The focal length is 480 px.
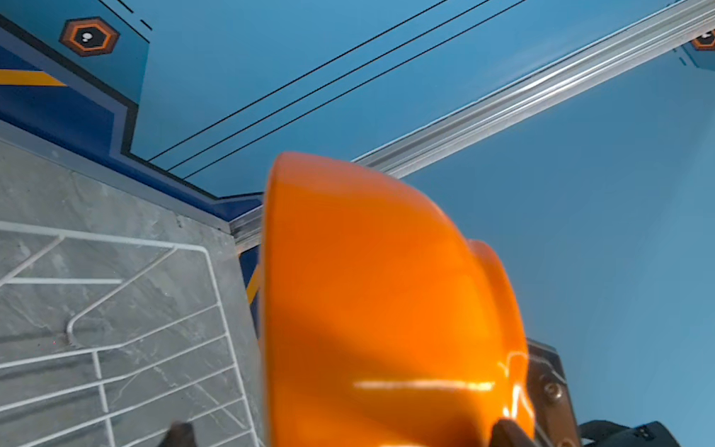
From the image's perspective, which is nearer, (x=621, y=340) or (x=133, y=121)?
(x=133, y=121)

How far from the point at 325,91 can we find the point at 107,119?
0.253m

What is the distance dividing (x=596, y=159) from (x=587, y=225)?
0.096m

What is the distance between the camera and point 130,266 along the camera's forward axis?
51.6 cm

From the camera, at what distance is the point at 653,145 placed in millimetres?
694

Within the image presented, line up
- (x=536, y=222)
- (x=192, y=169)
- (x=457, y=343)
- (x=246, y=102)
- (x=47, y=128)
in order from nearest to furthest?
(x=457, y=343)
(x=47, y=128)
(x=246, y=102)
(x=192, y=169)
(x=536, y=222)

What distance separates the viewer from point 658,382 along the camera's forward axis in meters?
0.639

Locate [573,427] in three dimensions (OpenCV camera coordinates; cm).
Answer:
(8.3, 7.3, 19.5)

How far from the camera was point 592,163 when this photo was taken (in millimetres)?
713

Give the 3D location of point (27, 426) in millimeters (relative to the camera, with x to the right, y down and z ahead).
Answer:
(-238, 135, 352)

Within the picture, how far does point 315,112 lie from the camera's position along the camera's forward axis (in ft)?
2.041

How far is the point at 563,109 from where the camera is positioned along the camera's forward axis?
2.432 ft

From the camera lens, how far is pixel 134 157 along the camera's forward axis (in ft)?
1.875

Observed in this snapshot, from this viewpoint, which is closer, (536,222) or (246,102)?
(246,102)

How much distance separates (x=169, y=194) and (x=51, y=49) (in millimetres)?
299

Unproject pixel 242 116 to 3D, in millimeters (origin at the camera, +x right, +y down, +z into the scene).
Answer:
(-144, -126, 575)

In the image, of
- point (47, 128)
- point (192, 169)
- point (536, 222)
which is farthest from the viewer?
point (536, 222)

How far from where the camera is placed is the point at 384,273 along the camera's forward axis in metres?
0.108

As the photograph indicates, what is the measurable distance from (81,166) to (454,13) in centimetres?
44.7

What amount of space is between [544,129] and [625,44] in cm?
16.3

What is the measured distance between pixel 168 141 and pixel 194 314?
0.655 feet

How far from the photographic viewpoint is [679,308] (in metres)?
0.647

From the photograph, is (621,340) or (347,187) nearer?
(347,187)
